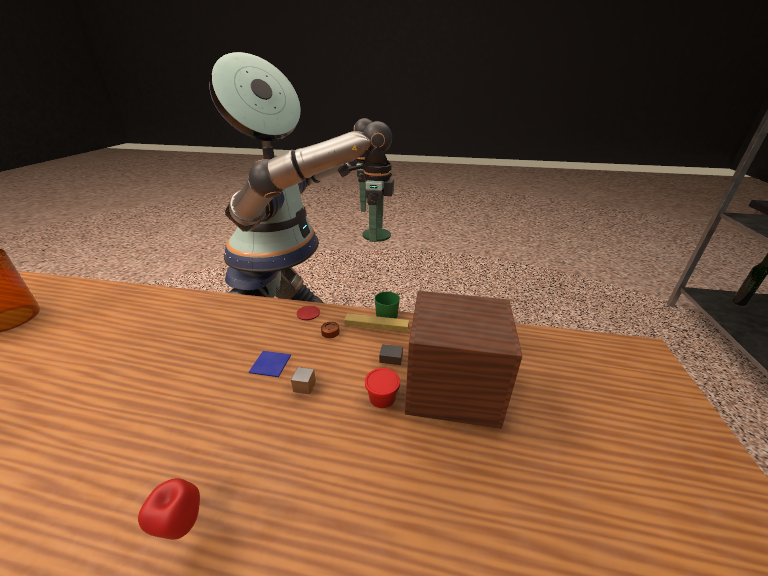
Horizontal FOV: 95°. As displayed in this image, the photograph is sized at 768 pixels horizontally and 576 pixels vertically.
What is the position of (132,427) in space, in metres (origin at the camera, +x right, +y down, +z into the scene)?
(-0.564, 0.313, 0.792)

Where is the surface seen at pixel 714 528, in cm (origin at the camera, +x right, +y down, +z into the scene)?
(58.4, 42.5, 62.5)

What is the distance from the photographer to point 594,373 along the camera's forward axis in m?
0.941

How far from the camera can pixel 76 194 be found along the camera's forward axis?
15.563ft

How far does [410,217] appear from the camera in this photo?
4088 millimetres

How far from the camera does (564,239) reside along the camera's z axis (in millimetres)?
3586

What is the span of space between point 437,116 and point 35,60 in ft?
23.013

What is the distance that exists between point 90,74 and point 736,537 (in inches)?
400.17

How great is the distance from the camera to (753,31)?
206.65 inches

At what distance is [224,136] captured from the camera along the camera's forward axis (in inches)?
293.15

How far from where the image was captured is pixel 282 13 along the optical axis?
241.67 inches

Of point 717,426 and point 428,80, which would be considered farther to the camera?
point 428,80

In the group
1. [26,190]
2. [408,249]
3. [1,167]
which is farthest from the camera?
[1,167]

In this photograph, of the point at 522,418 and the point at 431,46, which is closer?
the point at 522,418

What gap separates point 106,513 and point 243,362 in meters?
0.404

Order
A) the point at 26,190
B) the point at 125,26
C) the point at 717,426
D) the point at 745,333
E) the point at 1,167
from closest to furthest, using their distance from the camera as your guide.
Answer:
the point at 717,426 < the point at 745,333 < the point at 26,190 < the point at 1,167 < the point at 125,26

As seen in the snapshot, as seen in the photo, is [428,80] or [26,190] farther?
[428,80]

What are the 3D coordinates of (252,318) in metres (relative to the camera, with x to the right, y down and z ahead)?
(-0.424, 0.098, 1.138)

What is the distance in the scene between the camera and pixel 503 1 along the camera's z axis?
5.556 meters

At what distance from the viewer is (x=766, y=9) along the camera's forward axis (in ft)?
16.755

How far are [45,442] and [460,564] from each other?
0.880 m

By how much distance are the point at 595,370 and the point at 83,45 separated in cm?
992.3

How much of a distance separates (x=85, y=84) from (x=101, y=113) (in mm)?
534
